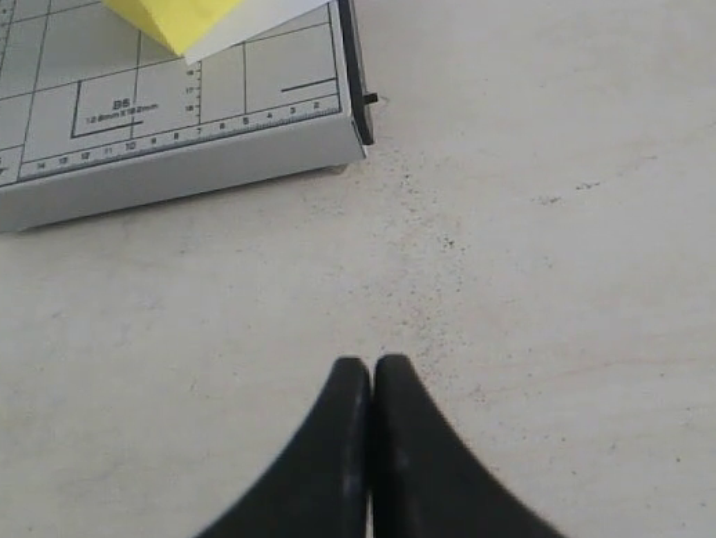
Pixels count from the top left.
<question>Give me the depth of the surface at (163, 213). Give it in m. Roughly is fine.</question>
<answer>0.32 m.</answer>
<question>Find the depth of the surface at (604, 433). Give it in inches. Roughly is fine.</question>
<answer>9 in.</answer>
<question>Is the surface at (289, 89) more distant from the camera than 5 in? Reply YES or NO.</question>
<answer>YES.</answer>
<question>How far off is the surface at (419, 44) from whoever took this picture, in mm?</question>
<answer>325 mm.</answer>
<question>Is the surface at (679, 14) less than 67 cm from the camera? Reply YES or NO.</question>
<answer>YES.</answer>
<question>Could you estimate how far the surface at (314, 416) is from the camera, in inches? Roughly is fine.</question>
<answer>4 in.</answer>
